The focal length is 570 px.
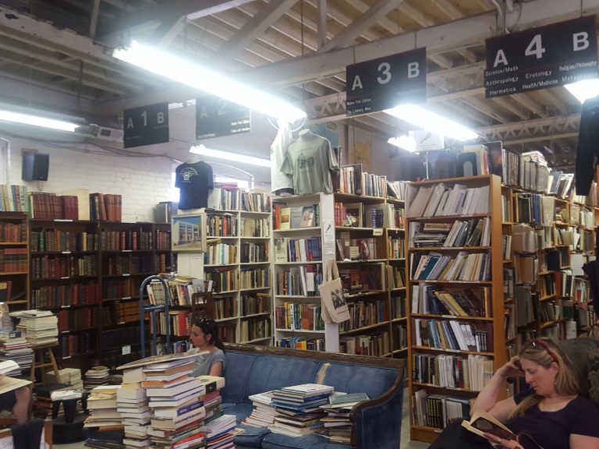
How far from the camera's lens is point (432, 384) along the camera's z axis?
17.5ft

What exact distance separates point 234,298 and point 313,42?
12.9 feet

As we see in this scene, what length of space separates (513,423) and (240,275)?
580cm

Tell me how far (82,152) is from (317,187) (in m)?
4.53

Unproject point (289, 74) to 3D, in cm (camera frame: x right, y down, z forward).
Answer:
(-12, -185, 700)

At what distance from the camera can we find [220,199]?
8.19 meters

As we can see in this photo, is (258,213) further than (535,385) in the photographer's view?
Yes

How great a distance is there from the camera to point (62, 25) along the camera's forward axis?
619 cm

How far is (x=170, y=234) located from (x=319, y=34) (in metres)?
4.91

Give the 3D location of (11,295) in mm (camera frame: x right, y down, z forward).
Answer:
(-3860, 946, 7698)

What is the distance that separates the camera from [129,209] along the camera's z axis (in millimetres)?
9837

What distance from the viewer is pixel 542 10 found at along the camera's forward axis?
5.37m

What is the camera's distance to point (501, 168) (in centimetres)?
561

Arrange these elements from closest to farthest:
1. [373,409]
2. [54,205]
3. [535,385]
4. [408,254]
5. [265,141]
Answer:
[535,385] → [373,409] → [408,254] → [54,205] → [265,141]

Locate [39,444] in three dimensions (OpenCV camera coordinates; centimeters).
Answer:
(-124, 105, 274)

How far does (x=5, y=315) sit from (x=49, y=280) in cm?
214

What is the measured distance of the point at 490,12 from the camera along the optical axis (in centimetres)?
566

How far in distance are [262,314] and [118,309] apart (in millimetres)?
2253

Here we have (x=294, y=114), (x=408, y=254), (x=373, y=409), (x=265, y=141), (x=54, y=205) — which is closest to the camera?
(x=373, y=409)

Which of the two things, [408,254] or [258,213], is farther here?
[258,213]

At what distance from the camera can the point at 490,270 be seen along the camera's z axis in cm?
506

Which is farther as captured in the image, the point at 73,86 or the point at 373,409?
the point at 73,86

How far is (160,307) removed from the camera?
249 inches
